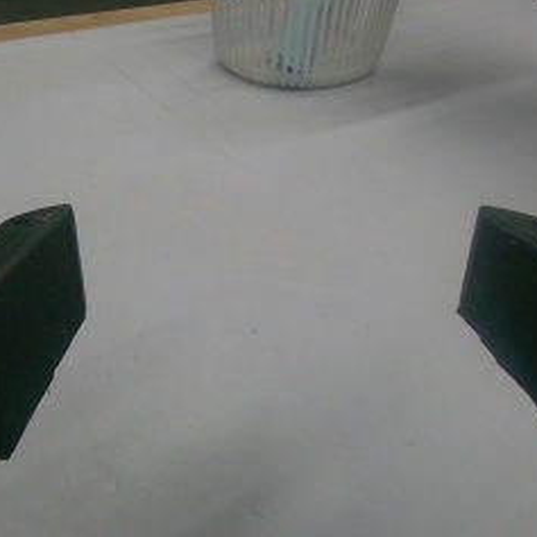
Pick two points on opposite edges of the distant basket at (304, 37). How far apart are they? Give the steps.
Physical span ≈ 12.0 cm
Edges: (214, 41), (386, 41)
Span in pixels = 386 - 214 = 172 px
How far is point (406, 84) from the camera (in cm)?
35.6
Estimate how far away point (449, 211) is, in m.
0.242
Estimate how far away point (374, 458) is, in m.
0.146
